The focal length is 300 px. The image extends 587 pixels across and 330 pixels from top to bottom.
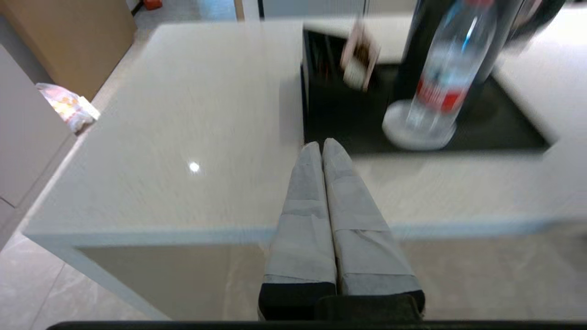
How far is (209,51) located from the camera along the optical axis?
648 mm

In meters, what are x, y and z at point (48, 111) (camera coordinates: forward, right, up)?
(1.546, -1.306, 0.287)

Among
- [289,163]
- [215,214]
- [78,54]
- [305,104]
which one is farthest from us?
[78,54]

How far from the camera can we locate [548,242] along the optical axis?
1.216 meters

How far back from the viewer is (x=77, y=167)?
1.430ft

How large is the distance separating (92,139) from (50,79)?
1.743 metres

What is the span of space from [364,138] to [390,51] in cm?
29.3

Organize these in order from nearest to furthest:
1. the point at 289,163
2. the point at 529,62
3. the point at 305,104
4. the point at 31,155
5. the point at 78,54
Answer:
1. the point at 289,163
2. the point at 305,104
3. the point at 529,62
4. the point at 31,155
5. the point at 78,54

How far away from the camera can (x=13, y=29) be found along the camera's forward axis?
1517 mm

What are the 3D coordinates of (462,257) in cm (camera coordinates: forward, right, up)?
(120.7, 68.7, -37.6)

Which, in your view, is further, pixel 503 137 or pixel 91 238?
pixel 503 137

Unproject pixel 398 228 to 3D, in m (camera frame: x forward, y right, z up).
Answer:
(0.360, 0.126, -0.077)

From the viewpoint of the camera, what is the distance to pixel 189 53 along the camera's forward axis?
644 mm

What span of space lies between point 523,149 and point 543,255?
3.608 ft

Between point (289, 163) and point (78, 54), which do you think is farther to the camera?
point (78, 54)

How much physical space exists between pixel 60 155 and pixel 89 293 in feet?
2.765

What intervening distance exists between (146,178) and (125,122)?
14.8 cm

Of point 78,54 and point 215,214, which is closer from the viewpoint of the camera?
point 215,214

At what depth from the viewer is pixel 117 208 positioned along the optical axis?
38.6 cm

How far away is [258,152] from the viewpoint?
1.448ft

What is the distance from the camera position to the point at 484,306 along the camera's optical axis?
109.1 centimetres

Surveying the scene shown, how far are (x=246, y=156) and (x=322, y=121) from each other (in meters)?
0.128

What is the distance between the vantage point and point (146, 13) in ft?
9.828
